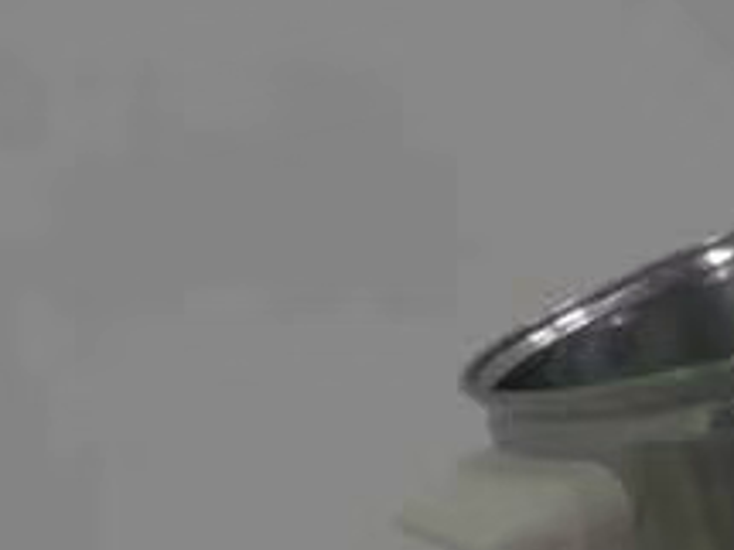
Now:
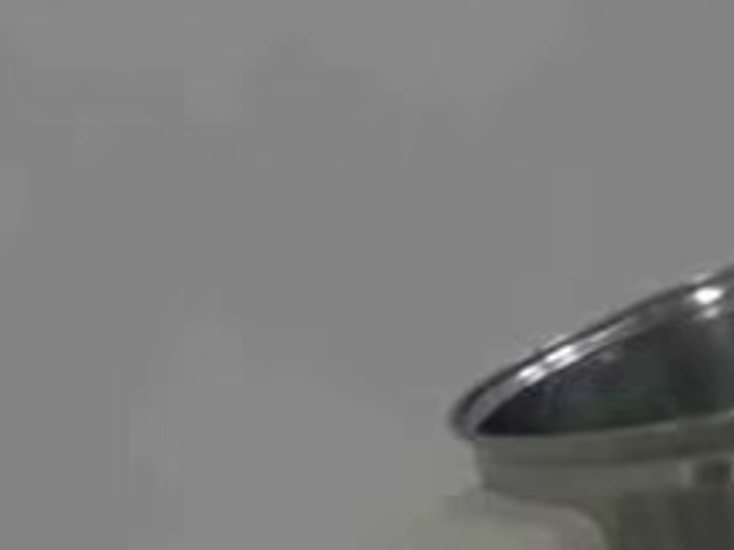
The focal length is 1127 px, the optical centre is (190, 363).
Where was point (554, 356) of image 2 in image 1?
[564, 320]
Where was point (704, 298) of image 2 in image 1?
[715, 260]
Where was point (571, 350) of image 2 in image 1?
[582, 313]
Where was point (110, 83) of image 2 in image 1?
[114, 55]
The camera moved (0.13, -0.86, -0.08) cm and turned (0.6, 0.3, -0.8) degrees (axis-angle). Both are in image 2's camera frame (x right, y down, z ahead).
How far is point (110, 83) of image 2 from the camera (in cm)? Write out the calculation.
In image 1: (114, 55)
Lens distortion: small
Corrected for the turn = (114, 55) rotated by (-0.6, -0.3, 0.8) degrees = (113, 66)
Shift in y = 66 - 83 = -17 px
Pixels from centre = 66 - 363 = -297 px
Depth = (focal length * move down - pixels from centre * move ahead) / shift = (1127 * (-0.86) - (-297) * (-0.08)) / (-17) = (-969.22 - 23.76) / (-17) = -992.98 / (-17) = 58.4 cm
